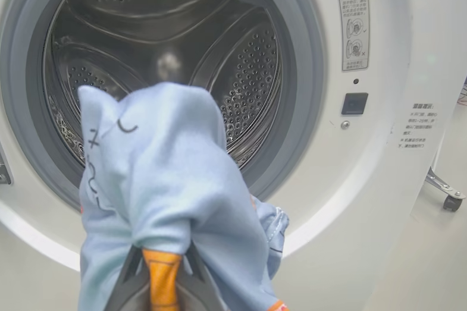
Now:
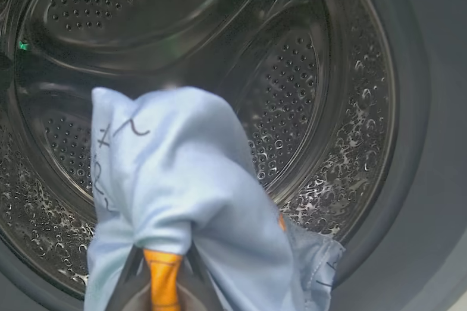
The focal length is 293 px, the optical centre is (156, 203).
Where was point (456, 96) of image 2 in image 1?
[293, 63]
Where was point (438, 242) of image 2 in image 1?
[284, 138]
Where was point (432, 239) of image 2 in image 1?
[283, 138]
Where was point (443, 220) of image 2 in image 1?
[287, 127]
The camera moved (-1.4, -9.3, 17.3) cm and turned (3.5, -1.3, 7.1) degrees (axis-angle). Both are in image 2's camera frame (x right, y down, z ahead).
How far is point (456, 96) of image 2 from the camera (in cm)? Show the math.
Same point in image 1: (293, 63)
Lens distortion: too large to triangulate
Depth ≈ 13.5 cm
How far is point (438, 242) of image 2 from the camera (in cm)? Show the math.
Same point in image 1: (284, 138)
Lens distortion: too large to triangulate
Depth ≈ 15.8 cm
